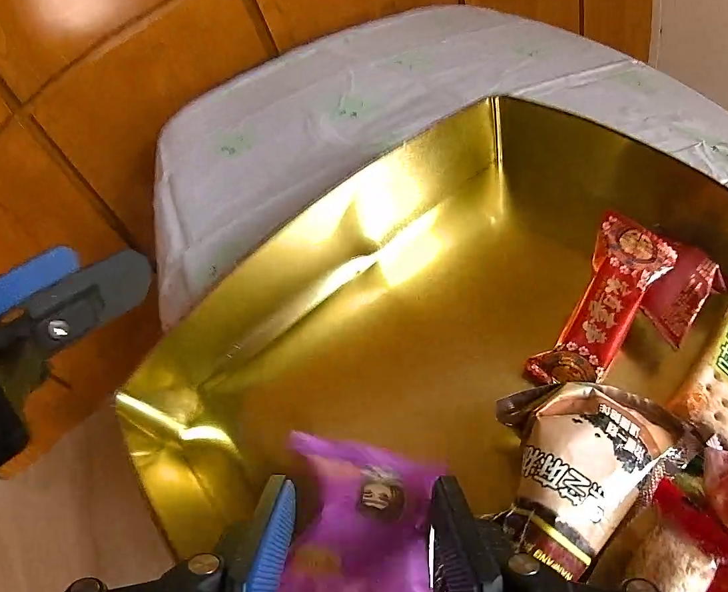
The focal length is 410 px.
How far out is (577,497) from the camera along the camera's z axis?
0.098m

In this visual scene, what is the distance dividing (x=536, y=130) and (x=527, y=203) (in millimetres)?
48

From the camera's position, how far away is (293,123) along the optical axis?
1.188 feet

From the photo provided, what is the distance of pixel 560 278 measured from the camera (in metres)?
0.190

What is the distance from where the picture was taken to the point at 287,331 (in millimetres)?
207

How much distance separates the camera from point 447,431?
15.8cm

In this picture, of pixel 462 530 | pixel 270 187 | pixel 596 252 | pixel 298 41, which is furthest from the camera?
pixel 298 41

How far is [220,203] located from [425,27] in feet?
1.339

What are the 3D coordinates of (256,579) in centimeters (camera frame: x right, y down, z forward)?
(-2.3, 5.7, 6.8)

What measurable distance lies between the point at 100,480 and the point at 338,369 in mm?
999

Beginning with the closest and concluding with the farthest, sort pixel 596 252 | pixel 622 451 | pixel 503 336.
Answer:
pixel 622 451 → pixel 596 252 → pixel 503 336

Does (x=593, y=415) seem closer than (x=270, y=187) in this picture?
Yes

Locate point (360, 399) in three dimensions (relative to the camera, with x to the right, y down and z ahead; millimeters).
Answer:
(-2, 45, 177)

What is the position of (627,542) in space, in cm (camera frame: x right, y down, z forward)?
(8.5, 7.3, 9.2)

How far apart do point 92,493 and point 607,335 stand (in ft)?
3.728

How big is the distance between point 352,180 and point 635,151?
15.2cm

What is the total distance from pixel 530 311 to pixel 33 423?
1.192 metres

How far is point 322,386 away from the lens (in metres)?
0.185

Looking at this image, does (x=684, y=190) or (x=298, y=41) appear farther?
(x=298, y=41)

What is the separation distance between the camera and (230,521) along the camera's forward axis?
15.1 centimetres

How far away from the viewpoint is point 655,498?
9.7 centimetres

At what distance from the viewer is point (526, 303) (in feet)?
0.611

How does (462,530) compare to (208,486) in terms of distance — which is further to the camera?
(208,486)
